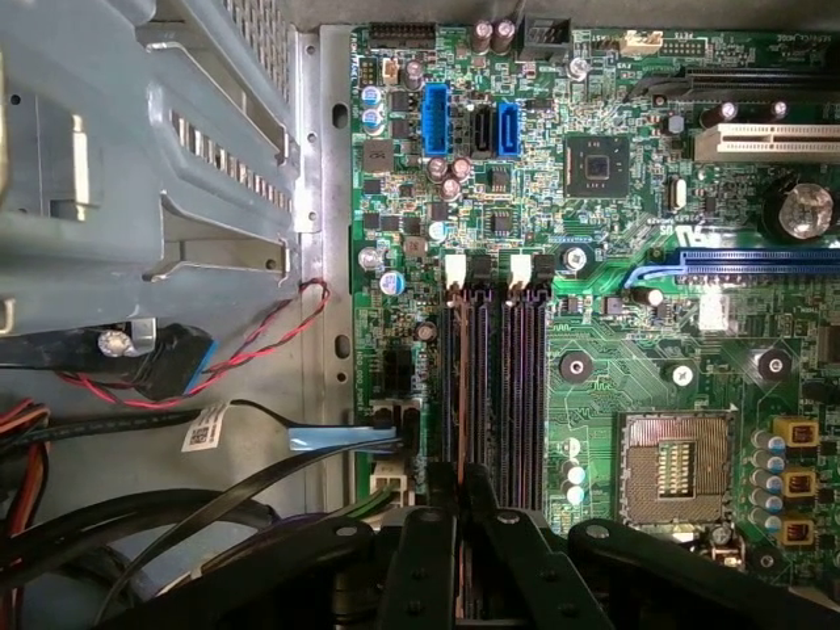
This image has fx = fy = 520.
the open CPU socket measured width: 4.1 cm
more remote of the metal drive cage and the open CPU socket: the open CPU socket
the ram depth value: 17.5 cm
